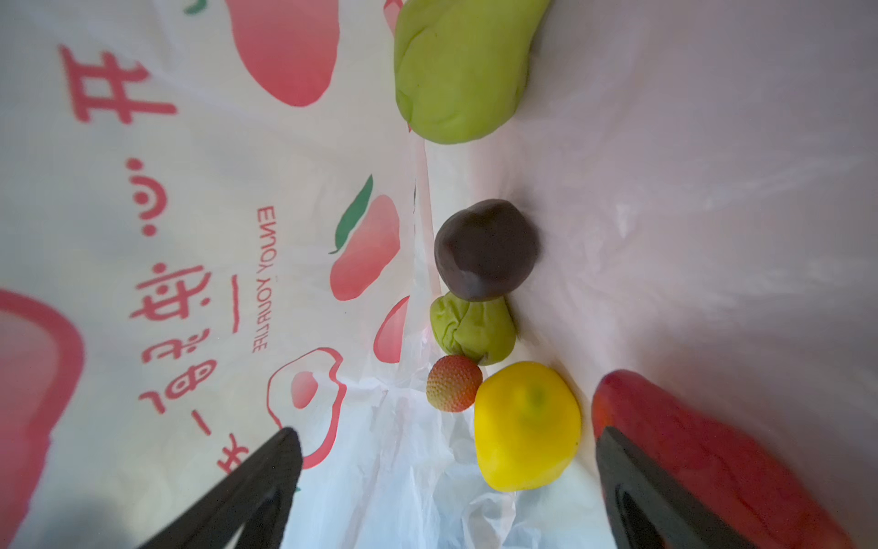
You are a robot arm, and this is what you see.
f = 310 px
How far sideways, vertically and forward or back is the green pear from the tool tip? Reply in plain English.
Answer:
0.3 in to the right, 3.9 in up and 3.6 in forward in the hand's frame.
The small green fruit on the left side of the tool? (yes/no)
Answer:
No
Tell me the distance from the camera to the small green fruit. Tell me briefly.
Answer:
It's about 8.7 in away.
Camera view: the yellow lemon left or right of the gripper? Tell me briefly.
Answer:
Pretty sure it's right.
Along the tool's pointing axis, how far past the tip is the strawberry? Tell me briefly.
Answer:
About 3.7 in, forward only.
How far is the dark plum from the fingertips, broken down into sideways, up-down and forward-back? Use a full sentence.
Answer:
Go 0.8 in to the right, 0.8 in up and 3.7 in forward.
What is the lateral distance, with direction, from the gripper tips to the strawberry? Tell me briefly.
Answer:
0.2 in to the right.
